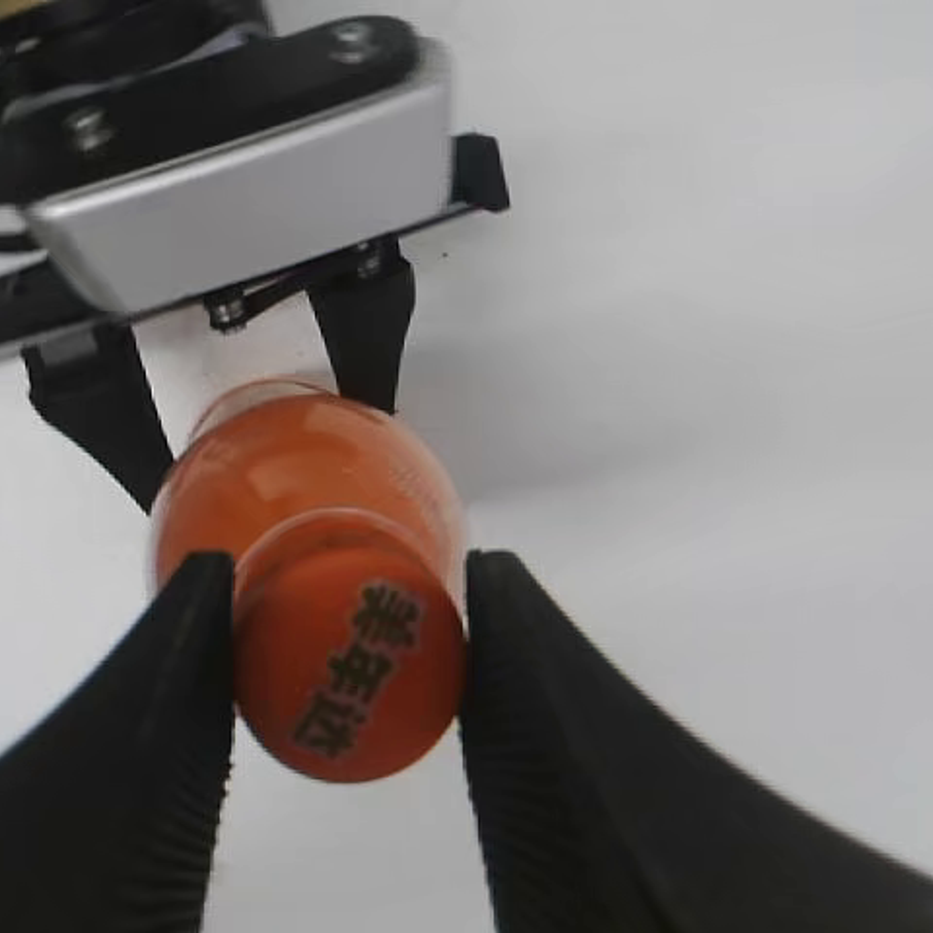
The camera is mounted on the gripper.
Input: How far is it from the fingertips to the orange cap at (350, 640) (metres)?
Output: 0.012 metres
